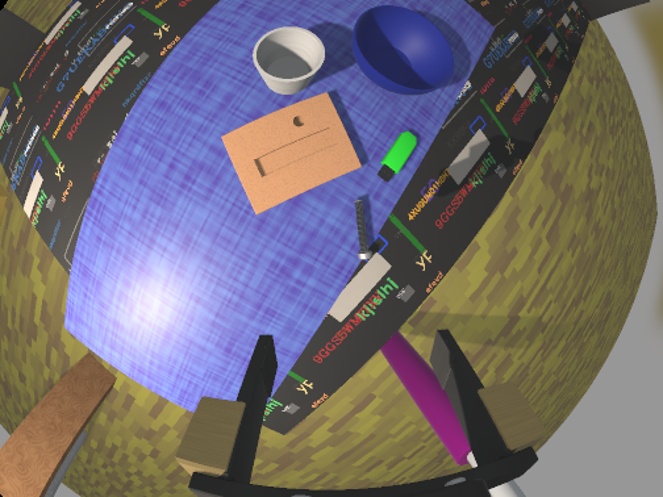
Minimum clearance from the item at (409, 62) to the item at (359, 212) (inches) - 3.9 in
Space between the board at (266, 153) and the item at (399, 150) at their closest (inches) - 0.7 in
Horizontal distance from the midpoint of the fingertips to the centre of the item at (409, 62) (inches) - 8.4 in
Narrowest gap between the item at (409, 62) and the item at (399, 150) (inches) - 1.4 in
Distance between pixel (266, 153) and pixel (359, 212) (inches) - 3.7 in
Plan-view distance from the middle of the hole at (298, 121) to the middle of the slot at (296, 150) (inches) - 1.0 in
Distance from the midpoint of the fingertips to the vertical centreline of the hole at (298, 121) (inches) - 5.2 in
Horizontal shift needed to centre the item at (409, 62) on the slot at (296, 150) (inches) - 5.2 in
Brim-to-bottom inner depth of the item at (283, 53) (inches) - 1.5 in
